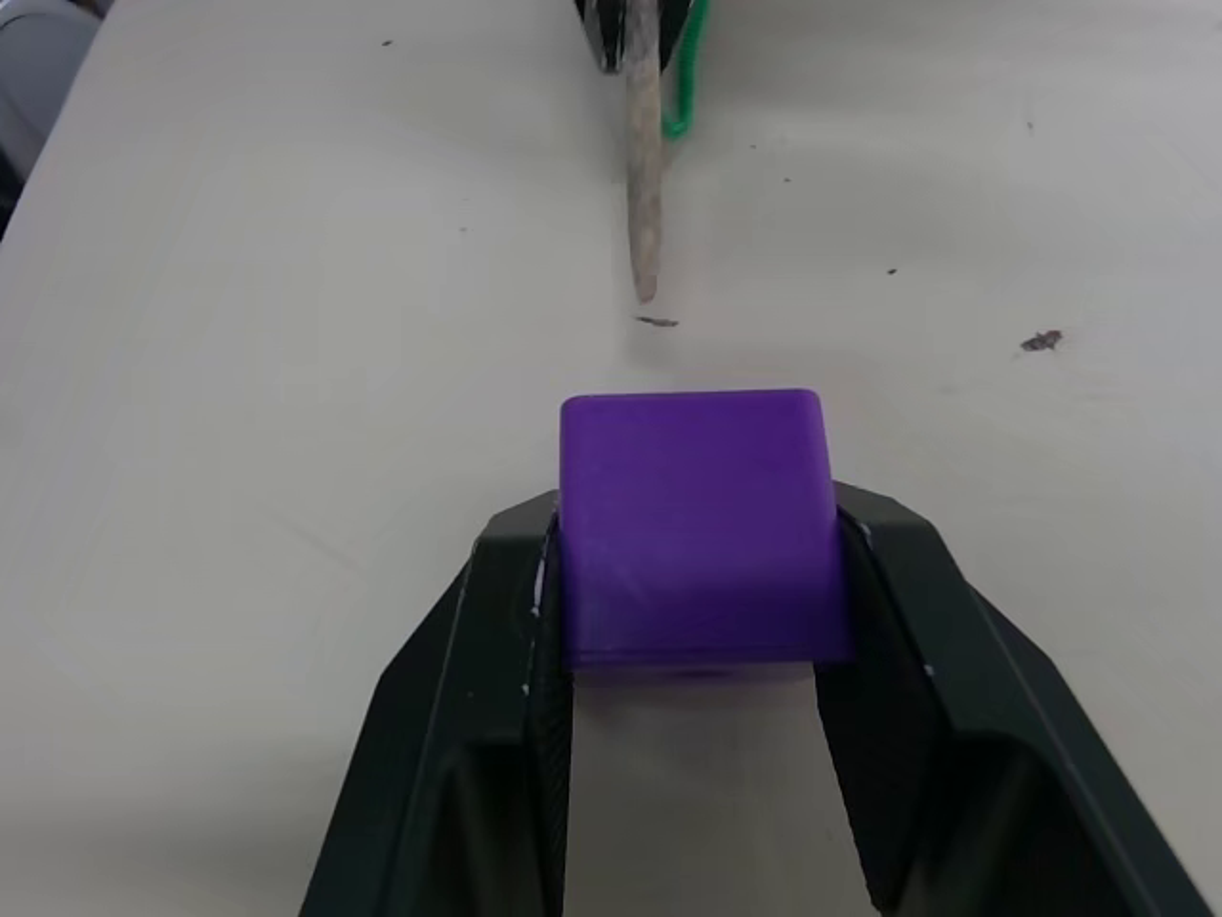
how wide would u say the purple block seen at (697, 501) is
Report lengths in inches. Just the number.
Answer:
1.1
